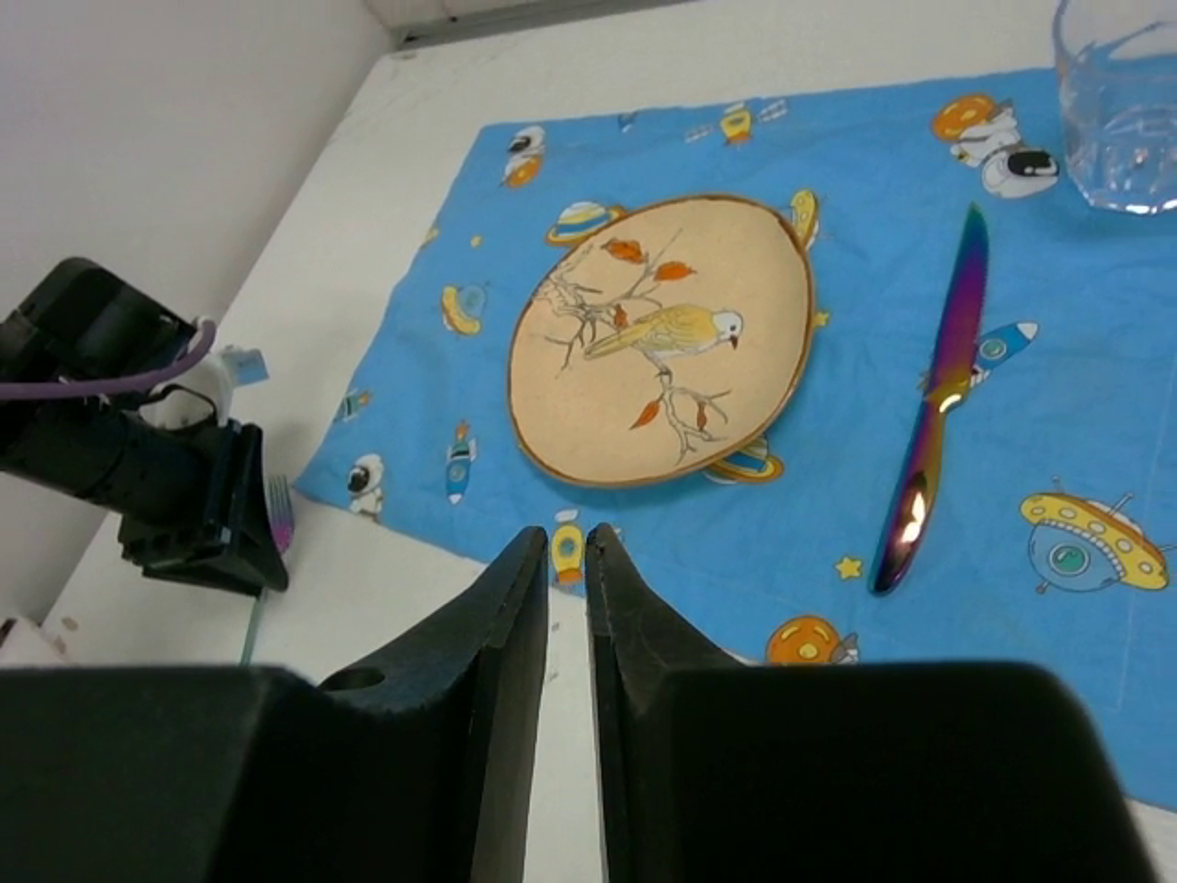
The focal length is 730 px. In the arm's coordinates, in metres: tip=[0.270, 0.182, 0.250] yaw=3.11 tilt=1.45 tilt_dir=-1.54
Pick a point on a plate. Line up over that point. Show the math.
Plate: at (659, 348)
Going straight down, the gripper lands at: (827, 725)
Offset right in the picture ≈ -0.057 m
Offset up in the picture ≈ 0.217 m
Picture right, in the arm's axes = (cos(yaw), sin(yaw)) = (cos(3.11), sin(3.11)) = (-1.000, 0.032)
Picture up, in the arm's axes = (-sin(yaw), cos(yaw)) = (-0.032, -1.000)
Move = offset right × picture right + offset up × picture up = -0.057 × (-1.000, 0.032) + 0.217 × (-0.032, -1.000) = (0.050, -0.219) m
New position = tip + move = (0.270, 0.182) + (0.050, -0.219) = (0.320, -0.037) m
Distance to move = √(0.050² + (-0.219)²) = 0.225 m
Lined up to begin with (within 0.02 m)? 0.225 ≥ 0.02, so no
